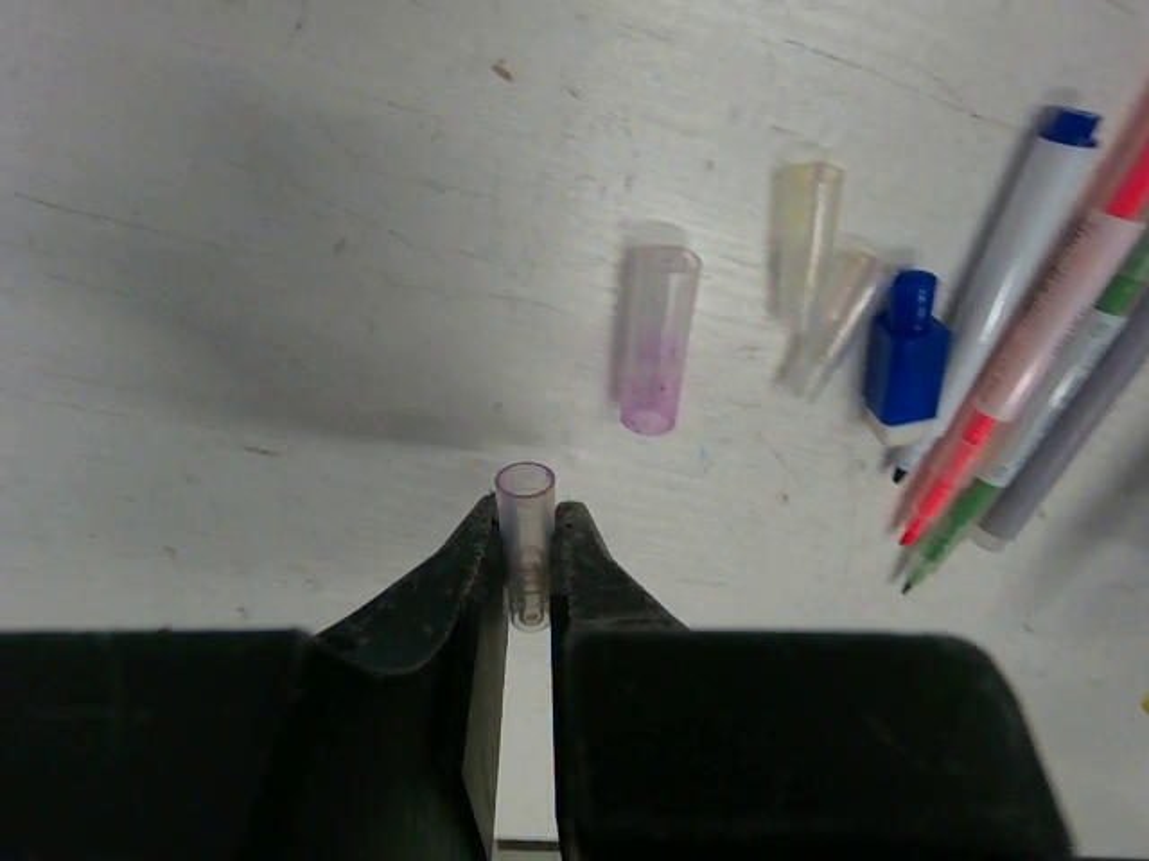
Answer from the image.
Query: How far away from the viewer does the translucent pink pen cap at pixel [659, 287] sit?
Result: 14.0 cm
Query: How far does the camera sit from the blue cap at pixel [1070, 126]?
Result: 12.7 cm
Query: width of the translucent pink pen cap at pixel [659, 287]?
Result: 1.3 cm
